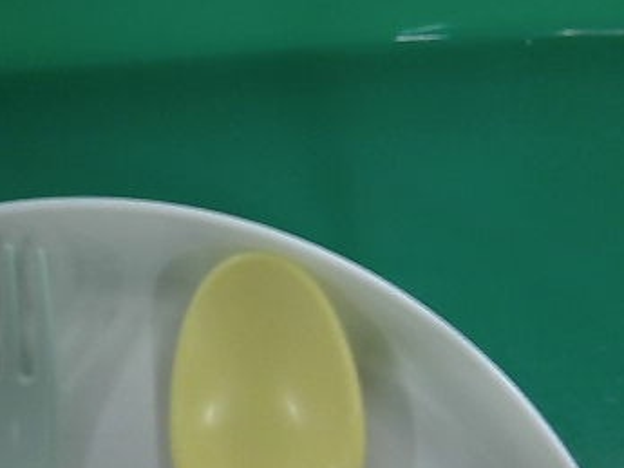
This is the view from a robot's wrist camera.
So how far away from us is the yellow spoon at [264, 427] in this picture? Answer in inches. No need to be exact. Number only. 6
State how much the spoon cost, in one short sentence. I can't tell the spoon's price from the photo.
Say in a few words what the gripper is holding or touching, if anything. Nothing visible; no gripper in view
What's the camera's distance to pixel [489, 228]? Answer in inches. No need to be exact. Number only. 6
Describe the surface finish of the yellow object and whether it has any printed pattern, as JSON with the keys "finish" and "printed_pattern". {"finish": "smooth with small shiny highlights", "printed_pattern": false}
